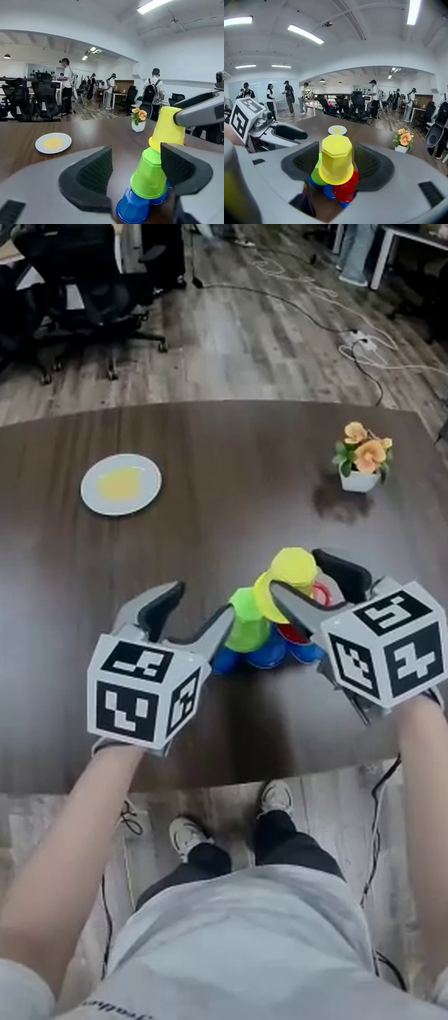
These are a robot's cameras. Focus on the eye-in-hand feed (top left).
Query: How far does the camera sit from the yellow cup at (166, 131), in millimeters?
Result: 127 mm or so.
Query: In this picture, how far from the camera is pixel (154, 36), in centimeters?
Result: Its depth is about 236.1 cm.
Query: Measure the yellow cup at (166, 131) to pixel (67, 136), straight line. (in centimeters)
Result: About 43.3 cm.
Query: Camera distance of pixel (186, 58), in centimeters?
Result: Roughly 163.7 cm from the viewpoint.
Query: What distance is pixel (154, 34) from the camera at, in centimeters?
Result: 223.2 cm or so.
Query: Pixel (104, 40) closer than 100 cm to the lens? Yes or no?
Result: no
